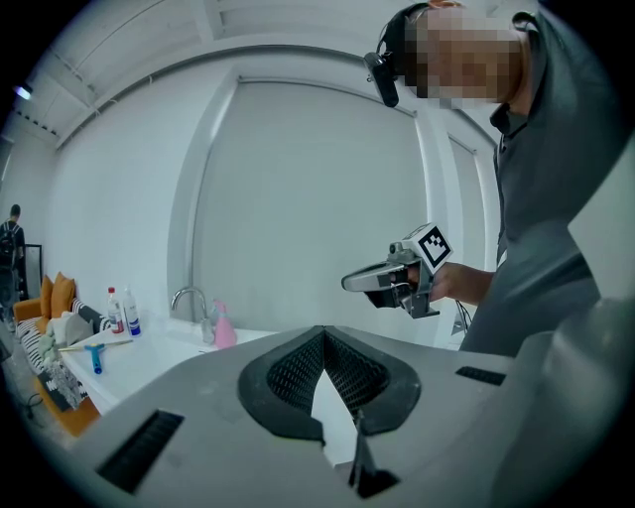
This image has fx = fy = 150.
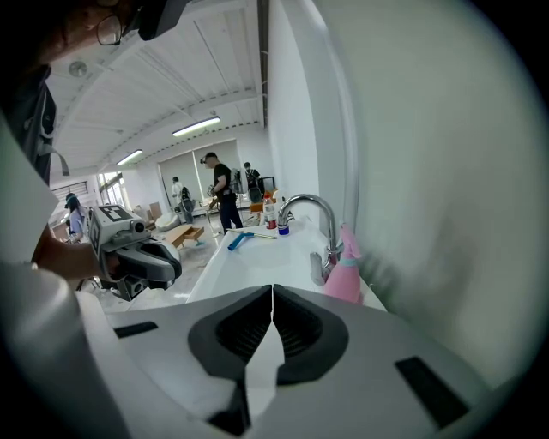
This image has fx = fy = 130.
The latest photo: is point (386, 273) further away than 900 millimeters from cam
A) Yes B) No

B

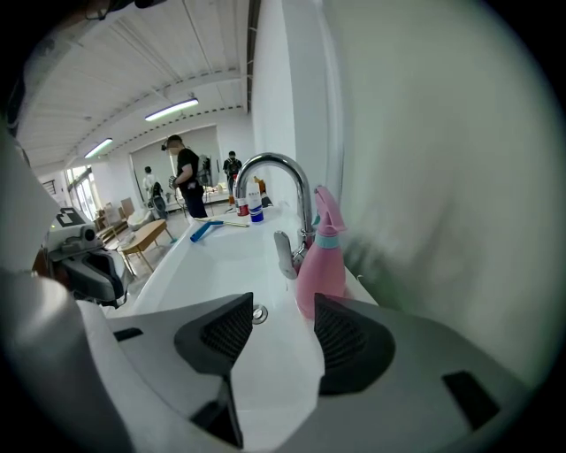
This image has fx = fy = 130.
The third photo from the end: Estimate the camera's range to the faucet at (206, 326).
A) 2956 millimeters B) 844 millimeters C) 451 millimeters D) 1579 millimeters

C

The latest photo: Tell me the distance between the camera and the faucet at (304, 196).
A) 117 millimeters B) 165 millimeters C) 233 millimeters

C

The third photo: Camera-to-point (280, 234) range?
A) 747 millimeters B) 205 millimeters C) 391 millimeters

B

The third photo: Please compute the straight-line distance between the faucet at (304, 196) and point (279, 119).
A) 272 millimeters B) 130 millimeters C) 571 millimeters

C

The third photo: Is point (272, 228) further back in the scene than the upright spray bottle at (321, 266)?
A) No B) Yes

B

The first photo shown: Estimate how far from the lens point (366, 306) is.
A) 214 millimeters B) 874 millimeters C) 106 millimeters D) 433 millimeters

B

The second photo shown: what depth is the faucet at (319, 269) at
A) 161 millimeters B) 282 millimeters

B

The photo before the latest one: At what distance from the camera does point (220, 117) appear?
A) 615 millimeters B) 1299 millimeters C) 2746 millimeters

C

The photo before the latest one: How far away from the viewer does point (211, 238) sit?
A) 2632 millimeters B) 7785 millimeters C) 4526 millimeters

A

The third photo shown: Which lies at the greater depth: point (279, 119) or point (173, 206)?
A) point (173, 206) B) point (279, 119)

A

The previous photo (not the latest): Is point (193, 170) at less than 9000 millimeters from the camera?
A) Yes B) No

A

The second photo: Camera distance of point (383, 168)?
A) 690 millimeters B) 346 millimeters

B

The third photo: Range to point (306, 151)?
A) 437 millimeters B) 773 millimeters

A

